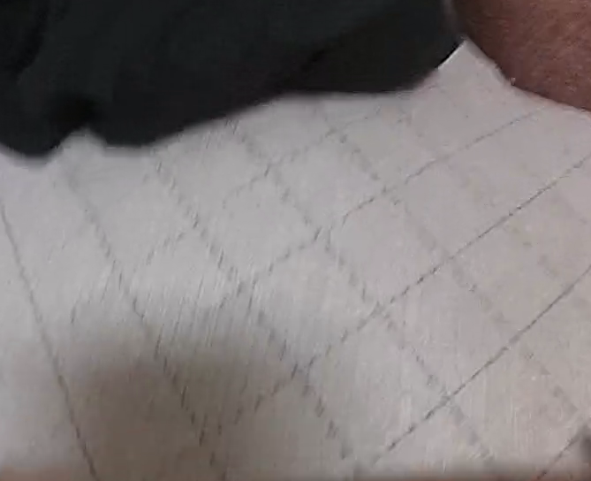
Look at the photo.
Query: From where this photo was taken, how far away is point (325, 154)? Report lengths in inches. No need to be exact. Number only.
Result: 9
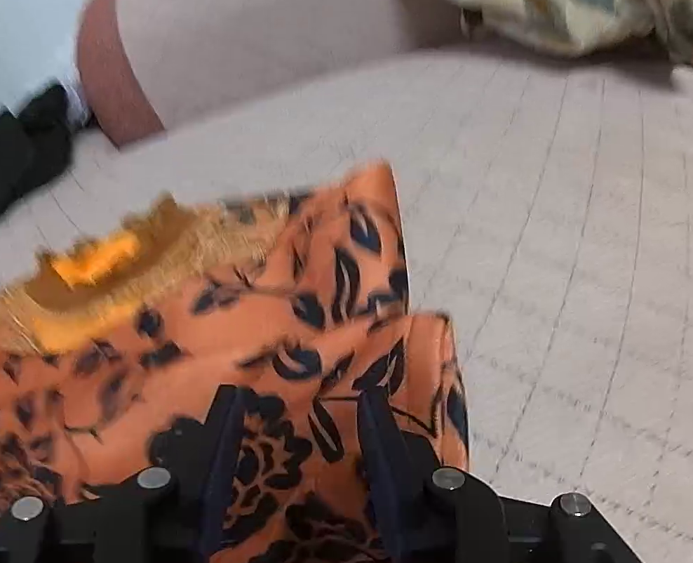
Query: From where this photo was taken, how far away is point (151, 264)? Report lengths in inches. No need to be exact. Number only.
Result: 10
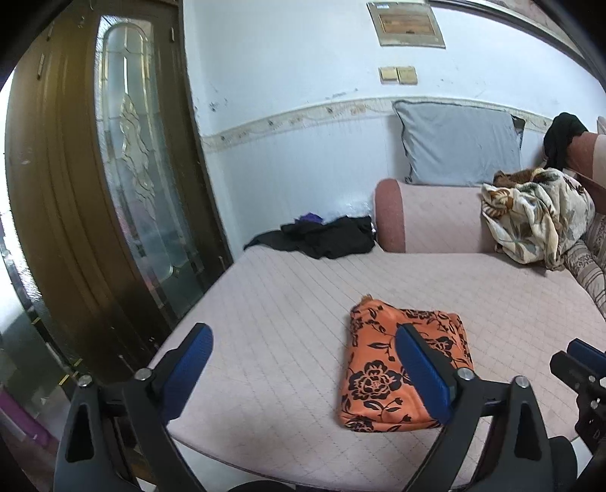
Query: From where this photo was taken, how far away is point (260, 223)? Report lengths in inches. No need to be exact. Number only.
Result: 50
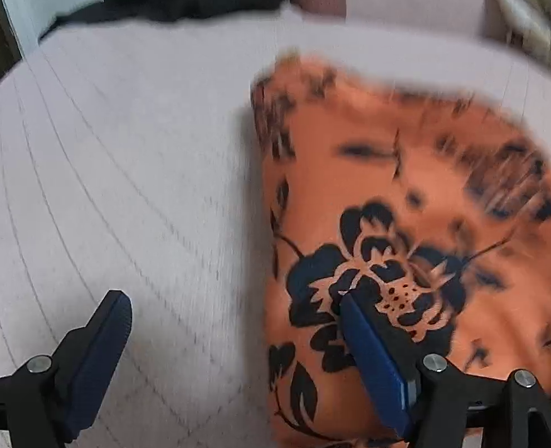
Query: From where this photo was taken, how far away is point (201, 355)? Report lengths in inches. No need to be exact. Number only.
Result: 7
